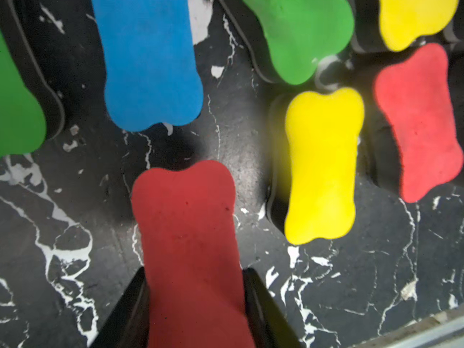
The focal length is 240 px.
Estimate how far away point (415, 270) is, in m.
0.17
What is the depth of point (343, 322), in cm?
16.7
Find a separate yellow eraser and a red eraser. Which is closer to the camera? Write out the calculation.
Separate yellow eraser: at (323, 121), depth ~ 10.8 cm
Red eraser: at (184, 296), depth ~ 8.0 cm
Depths: 8.0 < 10.8
Closer: red eraser
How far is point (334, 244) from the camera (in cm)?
15.0
